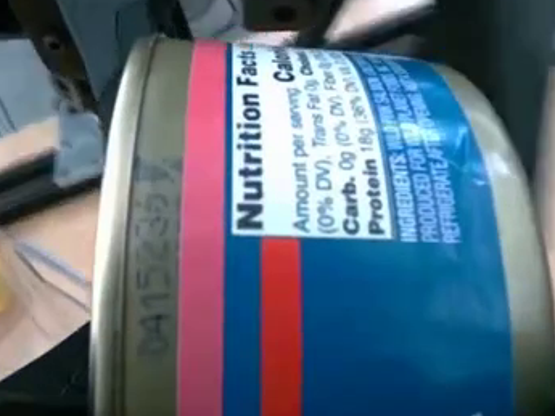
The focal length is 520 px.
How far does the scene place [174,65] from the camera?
66 millimetres

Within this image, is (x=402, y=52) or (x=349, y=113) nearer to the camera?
(x=349, y=113)

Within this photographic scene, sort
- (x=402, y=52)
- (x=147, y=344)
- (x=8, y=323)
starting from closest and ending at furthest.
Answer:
(x=147, y=344), (x=8, y=323), (x=402, y=52)

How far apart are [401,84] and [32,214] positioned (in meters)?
0.479

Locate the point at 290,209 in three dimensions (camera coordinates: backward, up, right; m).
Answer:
(-0.055, 0.000, 0.001)

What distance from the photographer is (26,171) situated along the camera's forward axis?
510mm

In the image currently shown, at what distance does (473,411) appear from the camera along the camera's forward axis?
55 mm

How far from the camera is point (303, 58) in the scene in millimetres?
72

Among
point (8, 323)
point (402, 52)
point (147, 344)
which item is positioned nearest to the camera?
point (147, 344)

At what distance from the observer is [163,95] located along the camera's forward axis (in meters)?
0.061

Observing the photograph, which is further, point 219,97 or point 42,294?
point 42,294

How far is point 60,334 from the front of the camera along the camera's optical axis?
36.8cm

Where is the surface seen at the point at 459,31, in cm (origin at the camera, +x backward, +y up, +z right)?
(-10.5, 3.5, 3.5)

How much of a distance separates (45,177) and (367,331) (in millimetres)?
508

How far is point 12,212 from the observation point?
0.476 m

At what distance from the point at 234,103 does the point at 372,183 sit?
1.9cm

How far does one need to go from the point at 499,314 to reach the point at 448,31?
7.0 centimetres

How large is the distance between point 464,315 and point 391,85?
0.101 ft

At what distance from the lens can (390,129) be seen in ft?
0.207

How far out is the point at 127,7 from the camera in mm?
92

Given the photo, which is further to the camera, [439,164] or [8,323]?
[8,323]

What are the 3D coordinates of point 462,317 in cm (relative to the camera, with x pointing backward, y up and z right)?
(-5.6, -1.1, 1.9)

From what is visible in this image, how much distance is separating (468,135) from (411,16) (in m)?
0.508
